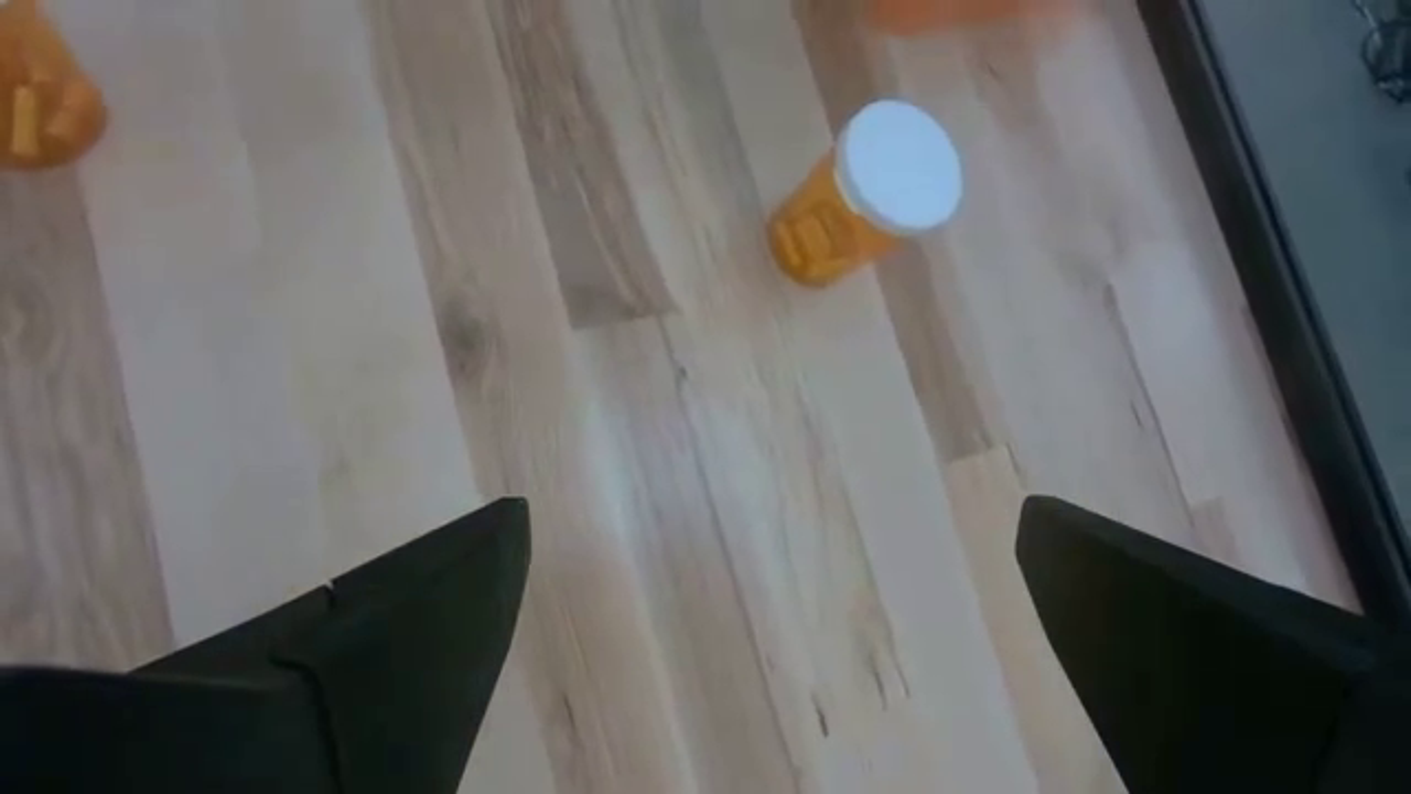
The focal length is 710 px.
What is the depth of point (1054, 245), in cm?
34.1
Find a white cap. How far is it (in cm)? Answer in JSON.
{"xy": [898, 157], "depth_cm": 23.1}
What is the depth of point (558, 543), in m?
0.24
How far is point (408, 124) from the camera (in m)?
0.25
